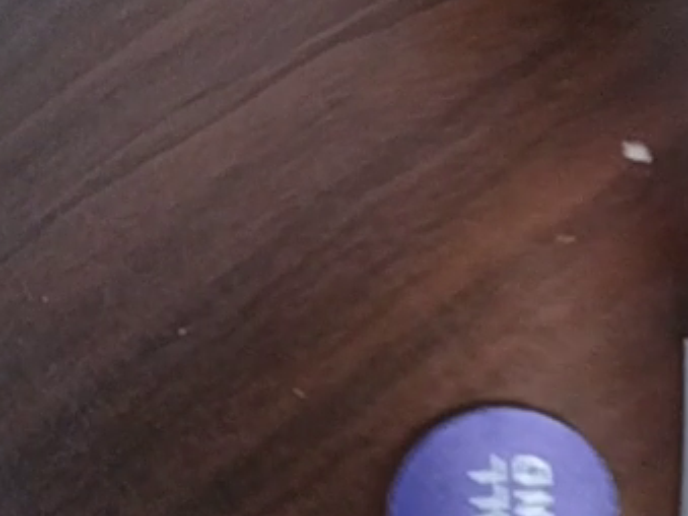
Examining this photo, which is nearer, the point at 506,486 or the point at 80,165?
the point at 506,486

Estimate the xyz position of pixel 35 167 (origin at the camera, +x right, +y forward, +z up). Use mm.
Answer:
(-76, 156, 23)

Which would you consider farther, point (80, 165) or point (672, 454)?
point (80, 165)

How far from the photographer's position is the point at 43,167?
15.6cm

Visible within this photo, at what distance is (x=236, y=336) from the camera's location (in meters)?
0.143

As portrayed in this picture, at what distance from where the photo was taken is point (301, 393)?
0.458 ft

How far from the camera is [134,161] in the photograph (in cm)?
15.3

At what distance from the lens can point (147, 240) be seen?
0.490 feet

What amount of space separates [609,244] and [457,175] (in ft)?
0.119

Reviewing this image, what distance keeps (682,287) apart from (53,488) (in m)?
0.148

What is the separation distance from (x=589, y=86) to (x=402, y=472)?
95 mm

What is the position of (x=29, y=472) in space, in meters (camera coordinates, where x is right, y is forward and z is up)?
(-0.074, 0.142, -0.048)

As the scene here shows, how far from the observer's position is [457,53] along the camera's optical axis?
5.93 inches

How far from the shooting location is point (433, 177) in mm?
146

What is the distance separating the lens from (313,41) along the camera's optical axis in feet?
0.507

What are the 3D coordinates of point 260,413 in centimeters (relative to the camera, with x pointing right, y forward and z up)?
(-1.8, 14.0, -3.2)

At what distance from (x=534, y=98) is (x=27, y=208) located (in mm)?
121

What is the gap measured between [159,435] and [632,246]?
0.362 feet

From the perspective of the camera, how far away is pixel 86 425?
0.143 meters

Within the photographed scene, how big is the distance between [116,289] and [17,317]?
0.027 metres
